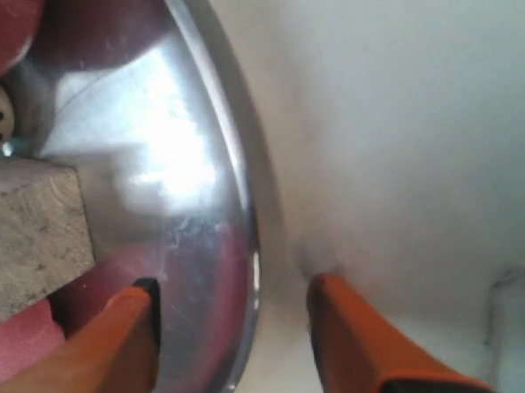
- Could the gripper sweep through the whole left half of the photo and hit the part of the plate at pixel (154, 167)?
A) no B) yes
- B) yes
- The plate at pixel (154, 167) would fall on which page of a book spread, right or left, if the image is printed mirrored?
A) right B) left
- A) right
